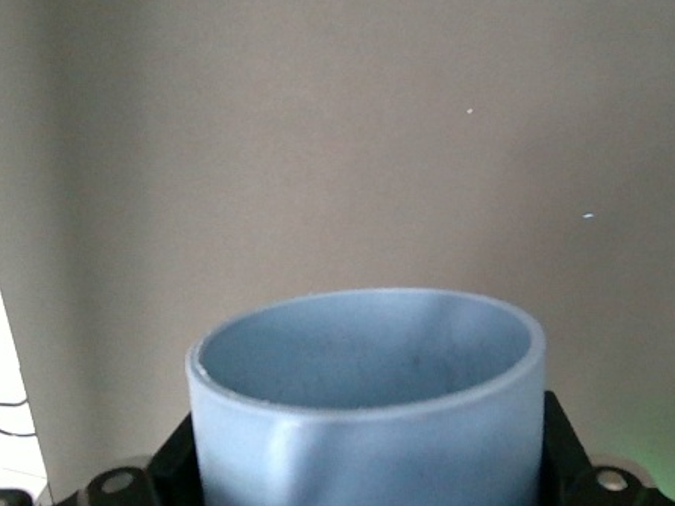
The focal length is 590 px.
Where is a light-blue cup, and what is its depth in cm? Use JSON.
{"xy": [367, 418], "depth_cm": 9.5}
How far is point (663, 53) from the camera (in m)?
0.47
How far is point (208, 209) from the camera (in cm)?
62.1
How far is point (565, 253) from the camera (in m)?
0.60
